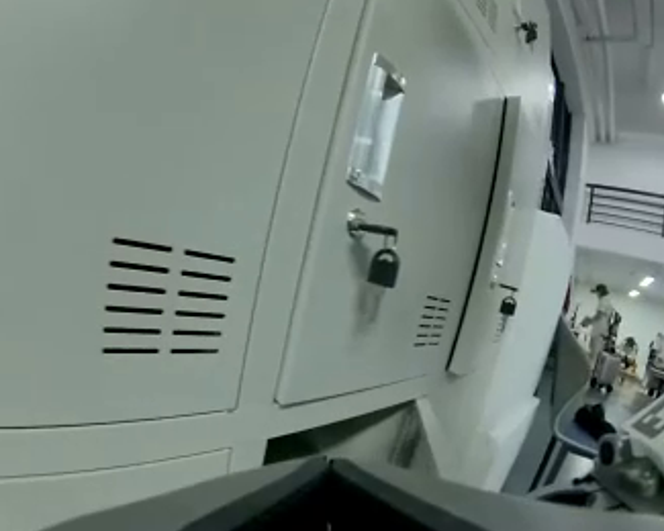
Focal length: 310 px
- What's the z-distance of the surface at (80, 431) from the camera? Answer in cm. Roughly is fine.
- Approximately 12 centimeters.
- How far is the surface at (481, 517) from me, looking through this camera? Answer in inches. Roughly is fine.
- Approximately 2 inches.
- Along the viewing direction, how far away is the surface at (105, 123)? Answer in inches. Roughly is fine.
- Approximately 5 inches.
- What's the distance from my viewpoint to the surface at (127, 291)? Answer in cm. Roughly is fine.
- Approximately 14 centimeters.
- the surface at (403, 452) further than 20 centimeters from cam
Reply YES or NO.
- YES.
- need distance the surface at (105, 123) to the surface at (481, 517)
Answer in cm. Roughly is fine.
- Approximately 20 centimeters.
